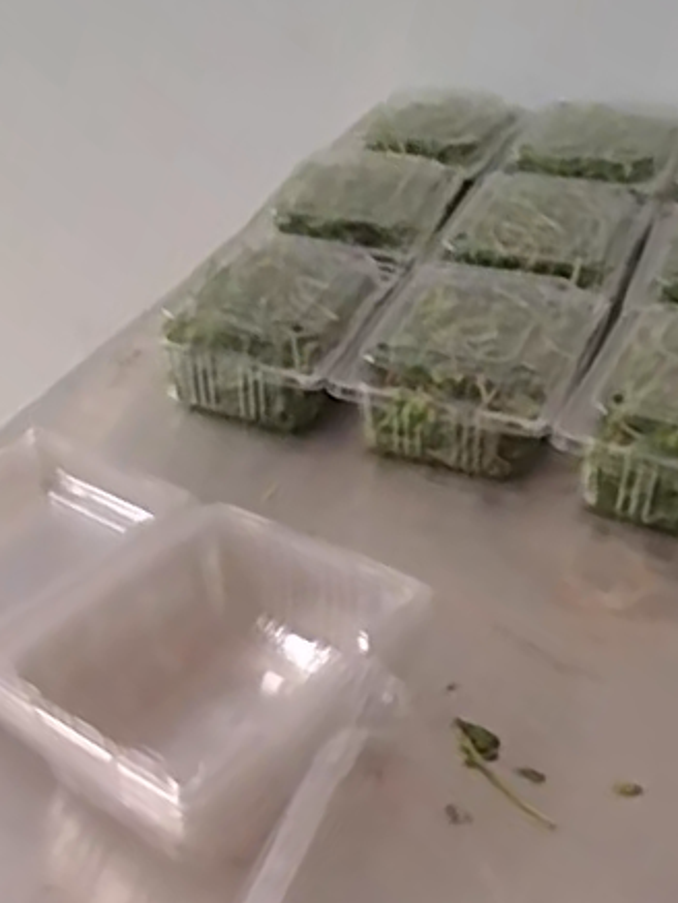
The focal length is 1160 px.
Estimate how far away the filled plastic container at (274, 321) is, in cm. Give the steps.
Edge pixels: (165, 306), (376, 306)
Real span ≈ 12.0 cm
Span in pixels = 376 − 165 = 211 px
Depth = focal length × real span ÷ span in pixels = 1160 × 12.0 ÷ 211 = 66.0 cm
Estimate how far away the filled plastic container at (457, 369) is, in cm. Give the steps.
Edge pixels: (516, 270), (420, 462)
Real span ≈ 11.4 cm
Span in pixels = √((516 − 420)² + (462 − 270)²) = 215 px
Depth = focal length × real span ÷ span in pixels = 1160 × 11.4 ÷ 215 = 61.5 cm
